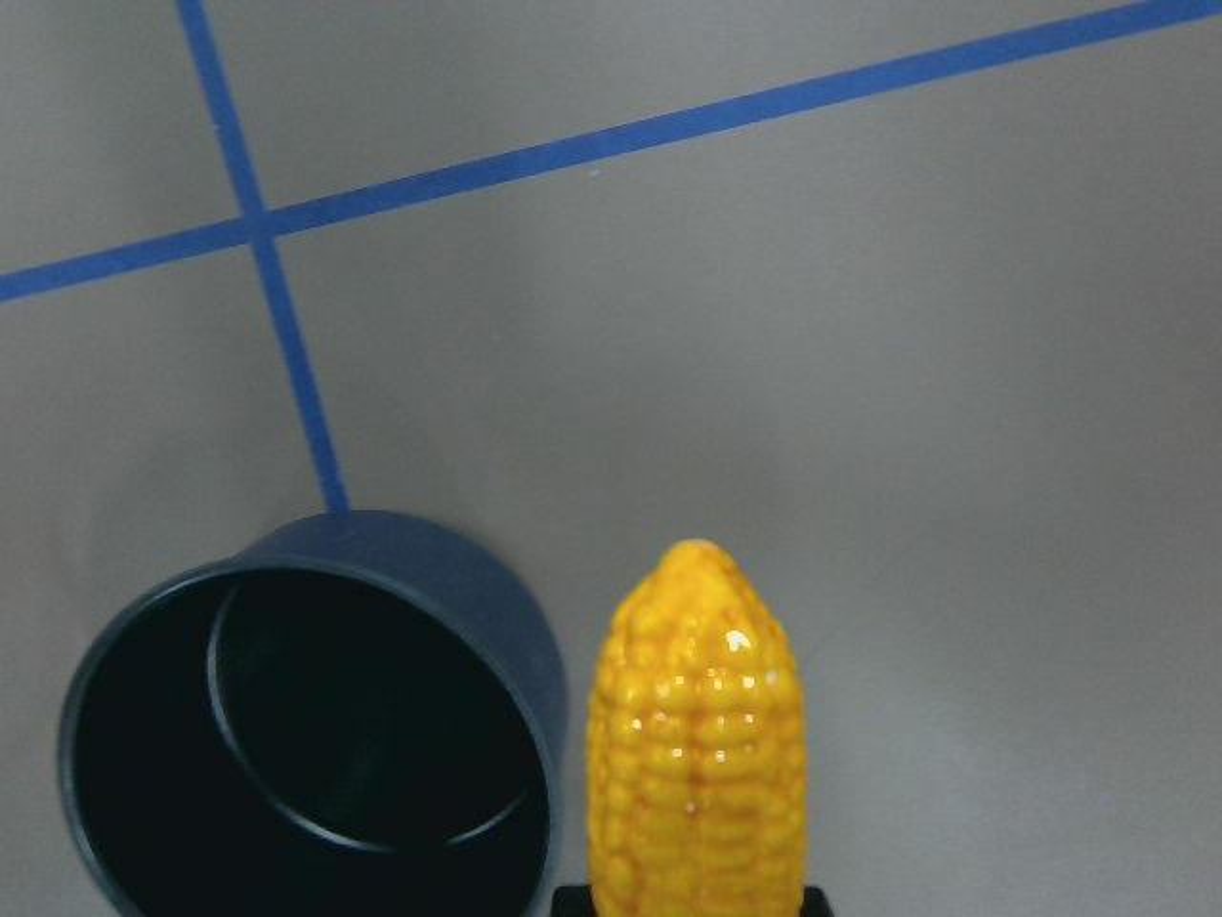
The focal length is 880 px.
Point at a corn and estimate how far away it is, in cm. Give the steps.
Pixel: (694, 730)
Edge pixels: (587, 728), (800, 728)
Size in the image = 800 - 587 = 213 px
True size: about 3.5 cm
Distance = focal length * true size / size in the image = 880 * 3.5 / 213 = 14.5 cm
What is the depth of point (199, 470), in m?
0.34
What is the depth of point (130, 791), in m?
0.30
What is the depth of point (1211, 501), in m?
0.32
